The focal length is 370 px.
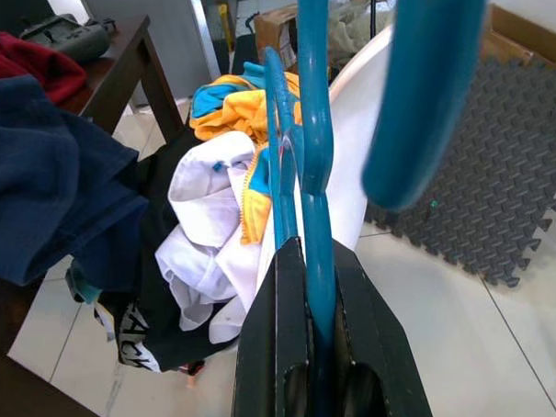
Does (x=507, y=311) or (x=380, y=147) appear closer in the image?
(x=380, y=147)

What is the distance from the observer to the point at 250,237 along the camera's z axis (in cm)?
37.4

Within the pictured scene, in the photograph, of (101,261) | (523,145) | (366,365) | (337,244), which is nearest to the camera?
(366,365)

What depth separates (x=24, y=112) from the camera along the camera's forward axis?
31.8 centimetres

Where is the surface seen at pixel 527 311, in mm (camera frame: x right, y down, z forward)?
(594, 246, 887)

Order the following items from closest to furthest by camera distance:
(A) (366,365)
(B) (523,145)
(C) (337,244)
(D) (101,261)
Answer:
(A) (366,365)
(C) (337,244)
(D) (101,261)
(B) (523,145)

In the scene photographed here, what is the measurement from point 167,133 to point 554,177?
948 millimetres

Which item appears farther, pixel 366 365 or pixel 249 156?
pixel 249 156

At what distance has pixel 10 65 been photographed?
409mm

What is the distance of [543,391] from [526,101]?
64.7 centimetres

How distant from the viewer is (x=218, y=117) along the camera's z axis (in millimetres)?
469

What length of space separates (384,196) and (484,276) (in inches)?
41.48

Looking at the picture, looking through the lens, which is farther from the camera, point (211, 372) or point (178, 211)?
point (211, 372)

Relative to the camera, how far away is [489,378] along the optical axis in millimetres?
808

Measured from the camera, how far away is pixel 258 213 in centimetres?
36.9

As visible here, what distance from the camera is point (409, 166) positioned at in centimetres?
6.6

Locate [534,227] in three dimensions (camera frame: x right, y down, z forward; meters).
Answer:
(0.618, 0.045, 0.891)

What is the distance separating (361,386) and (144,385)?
3.288 ft

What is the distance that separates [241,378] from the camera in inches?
2.49

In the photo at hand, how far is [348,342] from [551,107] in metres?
1.029

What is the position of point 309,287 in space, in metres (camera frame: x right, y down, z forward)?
(0.006, 0.016, 0.076)

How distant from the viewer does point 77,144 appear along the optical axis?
1.094ft

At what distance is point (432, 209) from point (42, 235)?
98.8 centimetres
